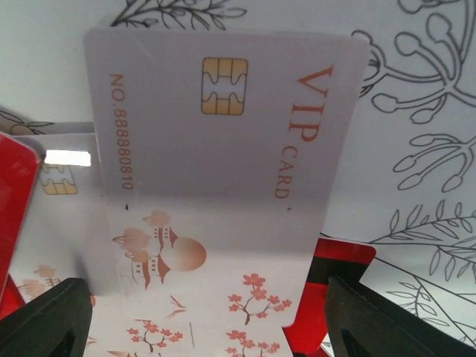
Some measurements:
the white VIP card at (223,105) grasp width ... 55 mm.
the white VIP card at (223,105) depth value ... 67 mm.
